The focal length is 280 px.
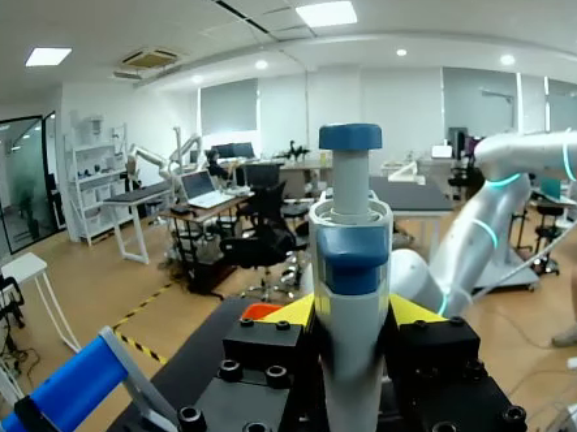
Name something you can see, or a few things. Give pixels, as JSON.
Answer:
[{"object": "pipette", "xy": [348, 258]}]

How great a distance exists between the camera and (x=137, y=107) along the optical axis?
4.57m

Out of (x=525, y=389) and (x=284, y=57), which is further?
(x=284, y=57)

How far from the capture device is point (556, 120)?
10.756 feet

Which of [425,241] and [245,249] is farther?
[425,241]

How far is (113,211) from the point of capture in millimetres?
2965

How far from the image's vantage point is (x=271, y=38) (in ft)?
10.63

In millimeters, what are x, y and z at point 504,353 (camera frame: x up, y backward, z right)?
(-879, -1124, 1211)

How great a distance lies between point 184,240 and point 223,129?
12.524 ft

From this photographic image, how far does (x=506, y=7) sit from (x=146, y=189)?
15.213 ft

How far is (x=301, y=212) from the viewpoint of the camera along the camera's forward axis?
8.780ft

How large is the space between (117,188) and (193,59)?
250.8 cm

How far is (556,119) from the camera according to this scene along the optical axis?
326.9cm

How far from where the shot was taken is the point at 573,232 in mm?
2163

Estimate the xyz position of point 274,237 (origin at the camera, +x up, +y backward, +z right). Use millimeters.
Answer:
(-147, -1892, -100)

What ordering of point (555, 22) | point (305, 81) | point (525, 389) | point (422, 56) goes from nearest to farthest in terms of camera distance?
point (525, 389) < point (555, 22) < point (422, 56) < point (305, 81)

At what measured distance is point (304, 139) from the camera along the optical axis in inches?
207.27

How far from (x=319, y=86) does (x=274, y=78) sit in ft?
3.32
